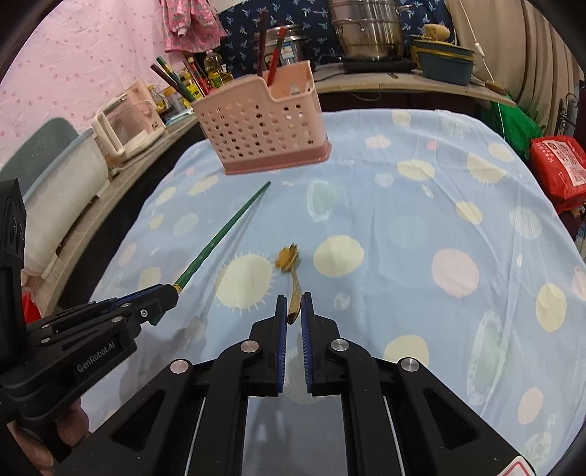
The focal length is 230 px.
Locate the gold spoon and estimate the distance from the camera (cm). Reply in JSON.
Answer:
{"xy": [289, 258], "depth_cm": 21.2}

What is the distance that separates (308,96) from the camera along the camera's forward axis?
245mm

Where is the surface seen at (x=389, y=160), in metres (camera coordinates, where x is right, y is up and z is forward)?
(0.129, 0.116, 0.274)

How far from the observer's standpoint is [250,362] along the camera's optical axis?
72mm

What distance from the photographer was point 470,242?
0.167 m

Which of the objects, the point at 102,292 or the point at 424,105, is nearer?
the point at 102,292

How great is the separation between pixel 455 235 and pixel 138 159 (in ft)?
2.349

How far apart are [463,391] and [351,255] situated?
0.499 feet

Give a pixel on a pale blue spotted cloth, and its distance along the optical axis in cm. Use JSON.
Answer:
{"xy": [421, 227], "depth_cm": 19.6}

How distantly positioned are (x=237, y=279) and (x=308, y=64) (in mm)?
294

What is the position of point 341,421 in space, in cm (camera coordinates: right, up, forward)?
(3.1, -11.8, 11.7)

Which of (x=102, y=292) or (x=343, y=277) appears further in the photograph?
(x=102, y=292)

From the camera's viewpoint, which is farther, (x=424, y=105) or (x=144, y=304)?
(x=424, y=105)

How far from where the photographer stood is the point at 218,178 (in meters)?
0.377

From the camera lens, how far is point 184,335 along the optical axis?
7.55 inches

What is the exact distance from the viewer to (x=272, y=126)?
0.284 m

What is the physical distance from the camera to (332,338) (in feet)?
0.280

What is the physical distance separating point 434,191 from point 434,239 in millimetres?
72

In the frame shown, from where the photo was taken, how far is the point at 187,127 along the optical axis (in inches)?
22.41
